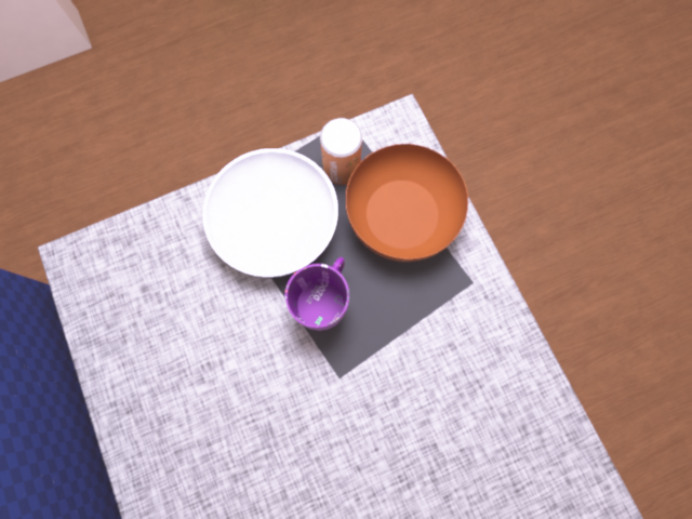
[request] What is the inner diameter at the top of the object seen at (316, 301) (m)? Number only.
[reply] 0.089
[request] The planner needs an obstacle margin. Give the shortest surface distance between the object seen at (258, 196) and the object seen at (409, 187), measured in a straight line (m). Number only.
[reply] 0.014
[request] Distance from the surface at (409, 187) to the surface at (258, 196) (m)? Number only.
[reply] 0.265
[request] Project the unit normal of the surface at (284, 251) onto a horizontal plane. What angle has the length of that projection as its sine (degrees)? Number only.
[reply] 22
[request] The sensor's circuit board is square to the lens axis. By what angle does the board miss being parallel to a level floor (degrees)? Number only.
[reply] 14
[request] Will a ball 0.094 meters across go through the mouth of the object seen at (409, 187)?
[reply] yes
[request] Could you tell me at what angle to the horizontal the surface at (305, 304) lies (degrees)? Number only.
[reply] 0
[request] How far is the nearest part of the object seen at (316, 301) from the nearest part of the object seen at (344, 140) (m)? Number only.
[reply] 0.147
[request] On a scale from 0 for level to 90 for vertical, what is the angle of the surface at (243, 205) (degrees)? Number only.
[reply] 23
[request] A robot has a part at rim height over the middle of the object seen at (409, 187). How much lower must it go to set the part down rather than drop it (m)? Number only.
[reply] 0.071
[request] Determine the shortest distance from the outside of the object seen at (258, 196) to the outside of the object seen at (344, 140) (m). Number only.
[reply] 0.010
